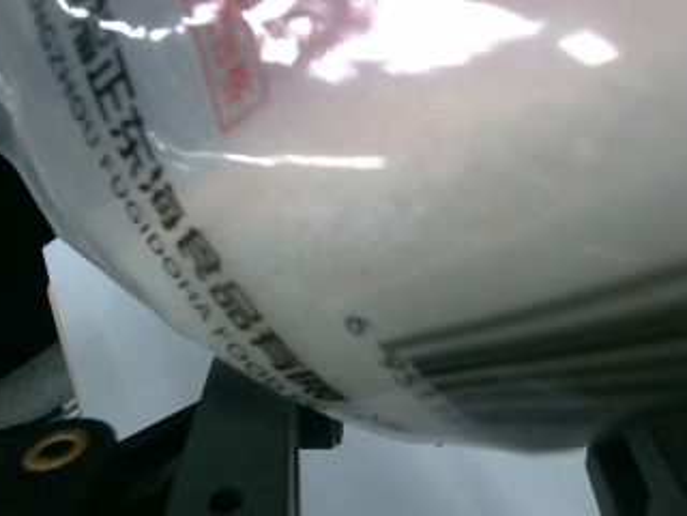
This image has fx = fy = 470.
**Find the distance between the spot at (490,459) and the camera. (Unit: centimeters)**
15.9 cm.

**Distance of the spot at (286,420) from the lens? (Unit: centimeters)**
6.6 cm.

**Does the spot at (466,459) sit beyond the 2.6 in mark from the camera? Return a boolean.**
True

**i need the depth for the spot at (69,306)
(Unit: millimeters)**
307 mm.

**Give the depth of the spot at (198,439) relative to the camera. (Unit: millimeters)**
62 mm.

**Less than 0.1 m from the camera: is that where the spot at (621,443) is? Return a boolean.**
True

